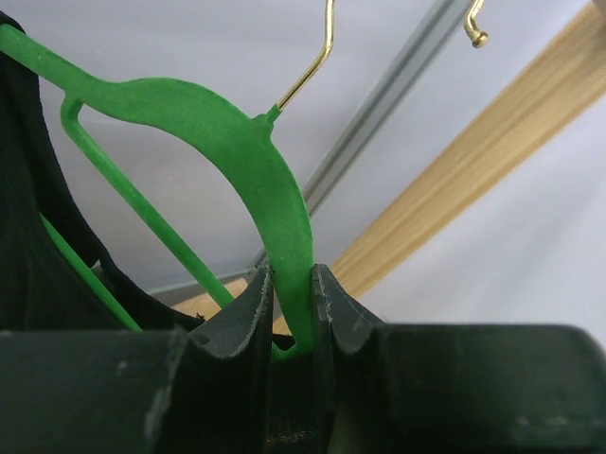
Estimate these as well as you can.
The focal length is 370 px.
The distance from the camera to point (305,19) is 32.2 centimeters.
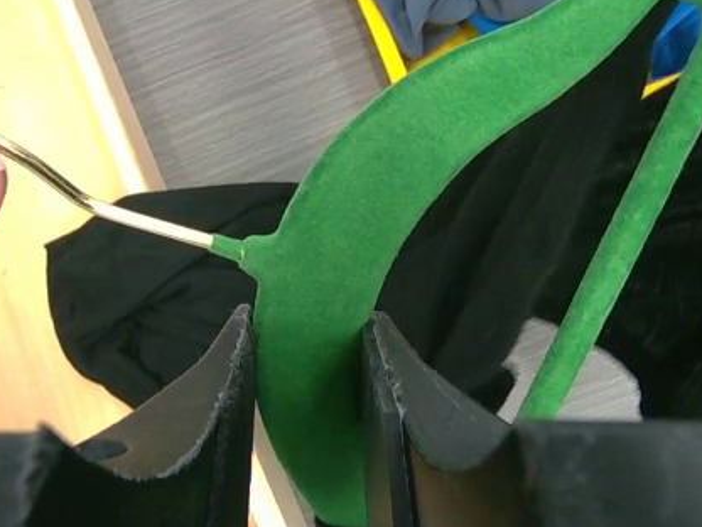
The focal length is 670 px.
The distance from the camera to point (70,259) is 48.5 centimeters.
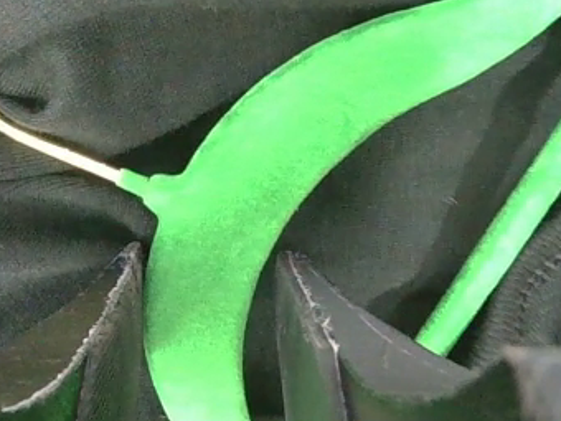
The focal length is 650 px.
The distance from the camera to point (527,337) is 14.6 centimeters.
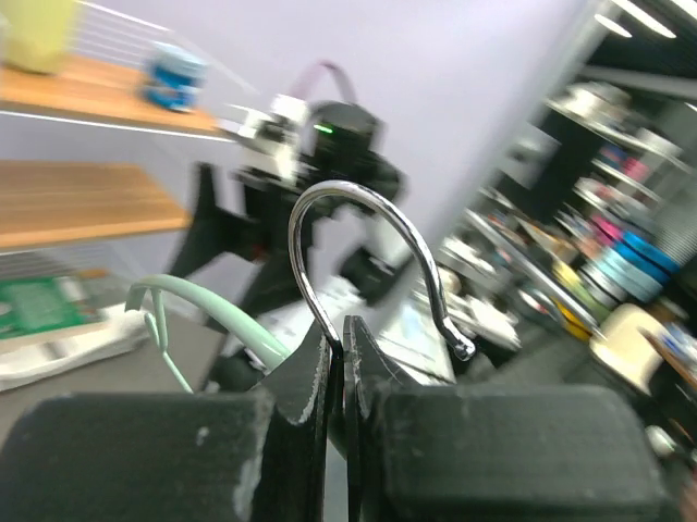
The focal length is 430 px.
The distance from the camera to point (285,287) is 37.9 centimeters.
